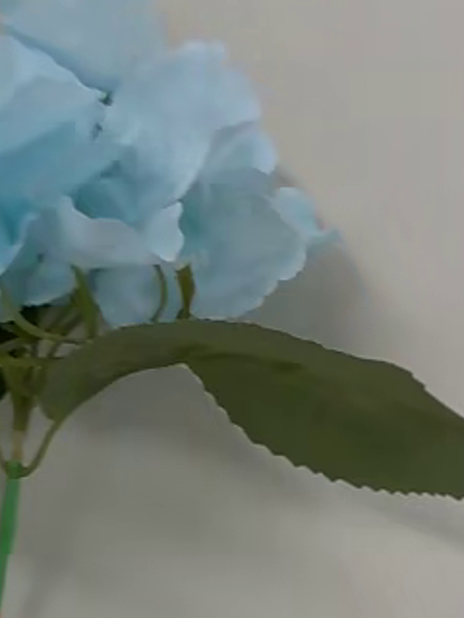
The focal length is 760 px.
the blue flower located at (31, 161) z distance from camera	5.4 in.
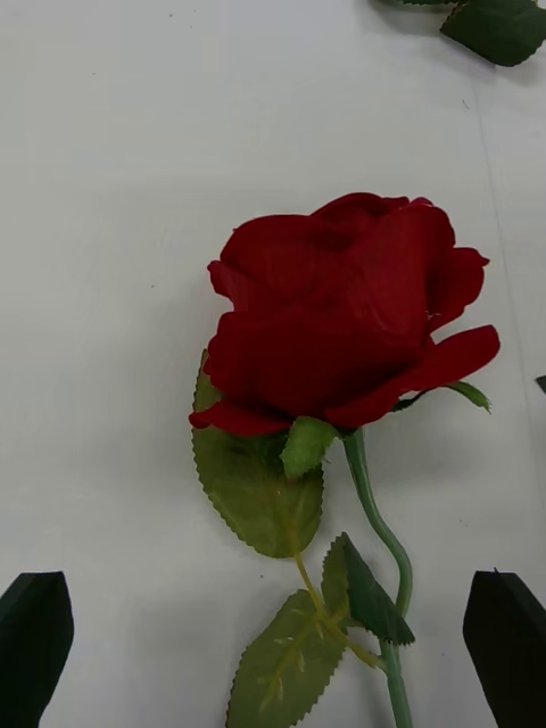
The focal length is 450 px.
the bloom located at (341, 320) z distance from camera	4.3 in.
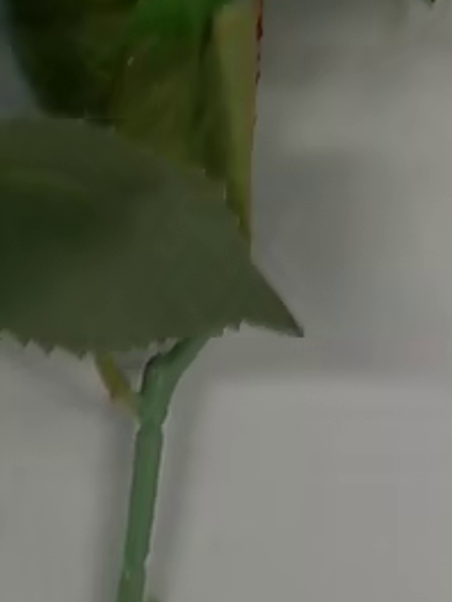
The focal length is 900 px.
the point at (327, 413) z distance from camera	6.8 in.
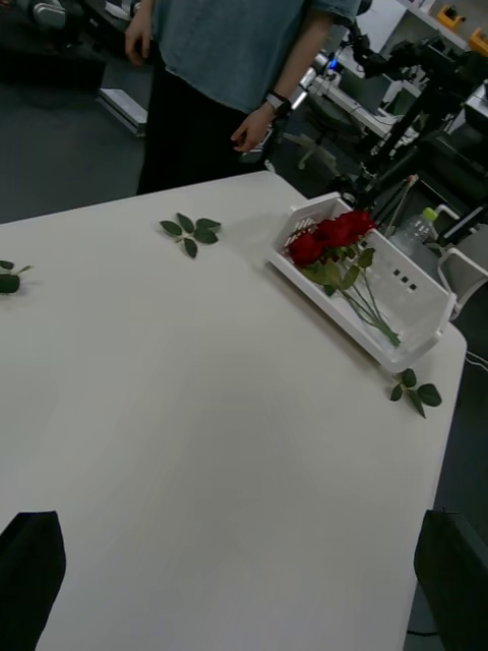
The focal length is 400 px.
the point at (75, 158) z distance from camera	80.4 in.
